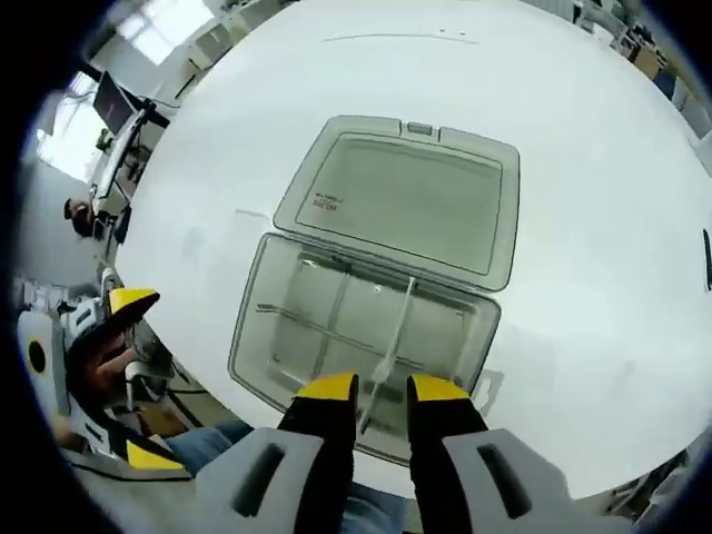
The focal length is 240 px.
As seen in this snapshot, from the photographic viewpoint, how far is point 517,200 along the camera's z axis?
0.13 m

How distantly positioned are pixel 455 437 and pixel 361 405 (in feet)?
0.41

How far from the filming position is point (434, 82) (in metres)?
0.20

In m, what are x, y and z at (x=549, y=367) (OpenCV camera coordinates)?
(0.141, 0.079, 0.138)

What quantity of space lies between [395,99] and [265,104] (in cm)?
19.8

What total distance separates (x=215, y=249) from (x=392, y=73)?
0.30 meters

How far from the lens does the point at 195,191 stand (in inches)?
9.98

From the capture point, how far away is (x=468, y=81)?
0.629 ft

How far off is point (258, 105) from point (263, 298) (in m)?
0.30

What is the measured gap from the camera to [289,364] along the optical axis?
0.600ft

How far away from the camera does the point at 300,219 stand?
0.17m

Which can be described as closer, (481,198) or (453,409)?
(453,409)

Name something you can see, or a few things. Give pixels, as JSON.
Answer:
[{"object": "clear smoke-grey plastic compartment box", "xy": [249, 333]}]

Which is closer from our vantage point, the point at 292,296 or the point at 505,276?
the point at 505,276

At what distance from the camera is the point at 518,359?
5.73 inches

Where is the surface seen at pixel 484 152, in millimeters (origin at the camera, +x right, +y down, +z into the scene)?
(88, -94, 155)

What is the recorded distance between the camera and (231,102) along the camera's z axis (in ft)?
0.92

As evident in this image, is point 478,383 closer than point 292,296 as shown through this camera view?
Yes
